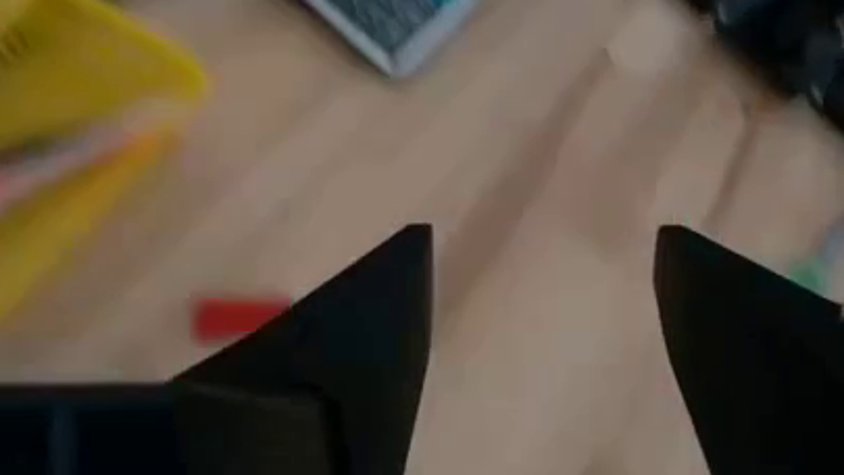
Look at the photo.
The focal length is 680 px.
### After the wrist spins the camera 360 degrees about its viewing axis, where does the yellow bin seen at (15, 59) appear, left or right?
Left

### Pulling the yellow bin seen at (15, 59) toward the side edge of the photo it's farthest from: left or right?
Right

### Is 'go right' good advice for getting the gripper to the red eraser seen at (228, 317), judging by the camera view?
No

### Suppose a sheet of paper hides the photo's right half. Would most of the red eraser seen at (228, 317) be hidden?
No

